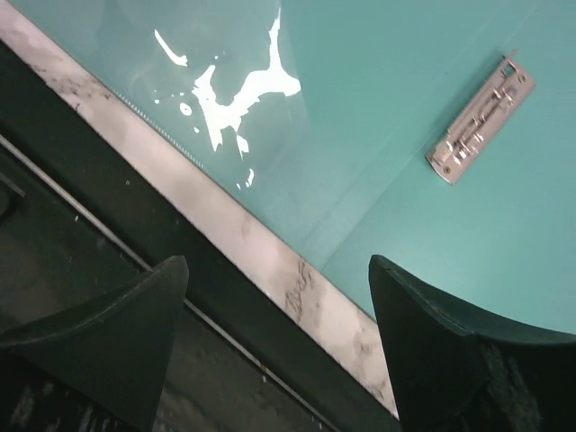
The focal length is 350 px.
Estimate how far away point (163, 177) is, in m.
0.201
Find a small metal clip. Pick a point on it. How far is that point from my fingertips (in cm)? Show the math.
Where the fingertips would meet: pixel (275, 264), depth ≈ 14.9 cm
Small metal clip: pixel (479, 120), depth ≈ 24.3 cm
Forward = object depth - fingertip depth = 24.3 - 14.9 = 9.4 cm
Right of the fingertips ≈ 13.7 cm
Down from the fingertips ≈ -8.7 cm
Distance = sqrt(forward^2 + right^2 + down^2) = sqrt(9.4^2 + 13.7^2 + (-8.7)^2) = 18.8 cm
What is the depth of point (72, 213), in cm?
19.2
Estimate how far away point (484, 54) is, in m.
0.244
